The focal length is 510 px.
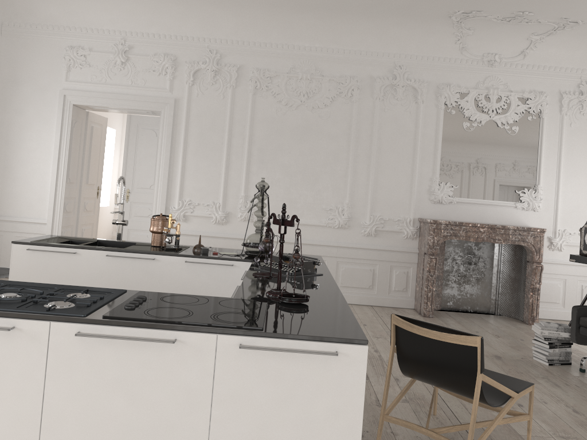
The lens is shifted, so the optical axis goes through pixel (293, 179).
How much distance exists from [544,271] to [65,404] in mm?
6587

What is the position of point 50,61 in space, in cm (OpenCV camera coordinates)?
(-332, -162, 692)

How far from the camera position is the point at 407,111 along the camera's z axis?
696 cm

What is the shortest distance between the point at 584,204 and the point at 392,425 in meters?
5.16

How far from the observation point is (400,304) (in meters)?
6.86

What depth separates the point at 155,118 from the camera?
748 cm

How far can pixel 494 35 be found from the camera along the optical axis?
6.77 m

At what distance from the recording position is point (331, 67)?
6.97 meters

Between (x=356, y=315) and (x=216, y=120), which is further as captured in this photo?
(x=216, y=120)

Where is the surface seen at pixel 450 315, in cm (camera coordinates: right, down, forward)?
(207, 179, 667)

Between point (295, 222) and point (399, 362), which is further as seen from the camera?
point (295, 222)

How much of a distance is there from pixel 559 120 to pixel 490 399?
5.28 meters

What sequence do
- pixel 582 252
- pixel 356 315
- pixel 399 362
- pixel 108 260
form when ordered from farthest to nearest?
pixel 356 315 → pixel 582 252 → pixel 108 260 → pixel 399 362

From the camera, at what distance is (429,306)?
6.44 m

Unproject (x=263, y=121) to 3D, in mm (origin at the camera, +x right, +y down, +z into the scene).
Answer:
(-412, -799, 6938)

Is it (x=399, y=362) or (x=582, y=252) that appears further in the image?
(x=582, y=252)

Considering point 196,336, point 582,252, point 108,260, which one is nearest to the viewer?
point 196,336

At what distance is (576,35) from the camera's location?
6.65 m

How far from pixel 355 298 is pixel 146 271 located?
3.64 meters

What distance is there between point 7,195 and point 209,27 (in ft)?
11.7

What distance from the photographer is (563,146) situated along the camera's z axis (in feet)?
22.9

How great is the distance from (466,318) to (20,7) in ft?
23.7

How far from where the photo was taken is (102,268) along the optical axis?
3945 millimetres
